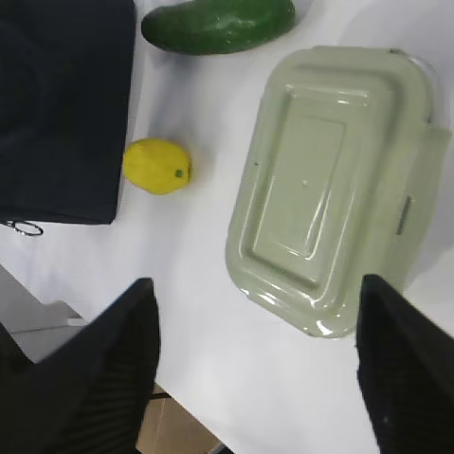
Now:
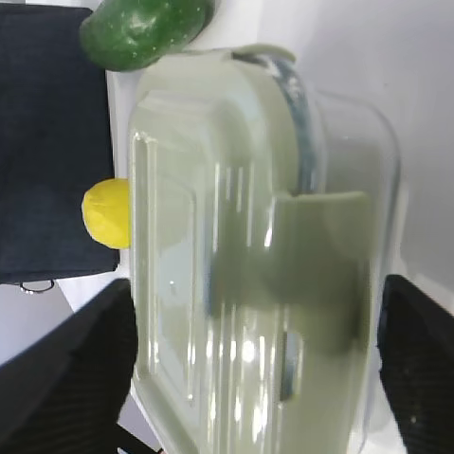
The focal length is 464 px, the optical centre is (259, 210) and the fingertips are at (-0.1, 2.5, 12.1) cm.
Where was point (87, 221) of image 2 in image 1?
[129, 166]
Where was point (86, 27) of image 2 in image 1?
[174, 13]
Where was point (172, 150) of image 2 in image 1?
[324, 100]
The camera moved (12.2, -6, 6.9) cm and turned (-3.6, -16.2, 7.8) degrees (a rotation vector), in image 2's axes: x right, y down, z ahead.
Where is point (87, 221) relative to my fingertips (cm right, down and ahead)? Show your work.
Match in image 1: (129, 166)
Lens distortion: small
With the camera's turn undone = (129, 166) rotated by (3.6, 16.2, -7.8) degrees = (256, 147)
Parallax in x = 256 - 87 = 169 px
Pixels from centre = 256 - 259 = -3 px
Depth = (focal length * move right - pixels from centre * move ahead) / parallax = (464 * 12.2 - (-3) * 6.9) / 169 = (5660.8 - (-20.7)) / 169 = 5681.5 / 169 = 33.6 cm
Right of the camera ≈ -12.3 cm
Down from the camera ≈ 0.8 cm
From the fingertips = (right, down, depth) - fingertips = (-12.3, 0.8, 33.6) - (-0.1, 2.5, 12.1) = (-12.2, -1.7, 21.5) cm
Would closing now pinch that exact spot? no
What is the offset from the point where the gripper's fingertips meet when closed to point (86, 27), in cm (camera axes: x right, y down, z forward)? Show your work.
Match in image 1: (174, 13)
Lens distortion: small
With the camera's turn undone = (174, 13) rotated by (3.6, 16.2, -7.8) degrees = (277, -13)
Parallax in x = 277 - 86 = 191 px
Pixels from centre = 277 - 259 = 18 px
Depth = (focal length * move right - pixels from centre * move ahead) / parallax = (464 * 12.2 - 18 * 6.9) / 191 = (5660.8 - 124.2) / 191 = 5536.6 / 191 = 29.0 cm
Right of the camera ≈ -10.7 cm
Down from the camera ≈ -11.3 cm
From the fingertips = (right, down, depth) - fingertips = (-10.7, -11.3, 29.0) - (-0.1, 2.5, 12.1) = (-10.6, -13.8, 16.9) cm
Would closing now pinch that exact spot? no
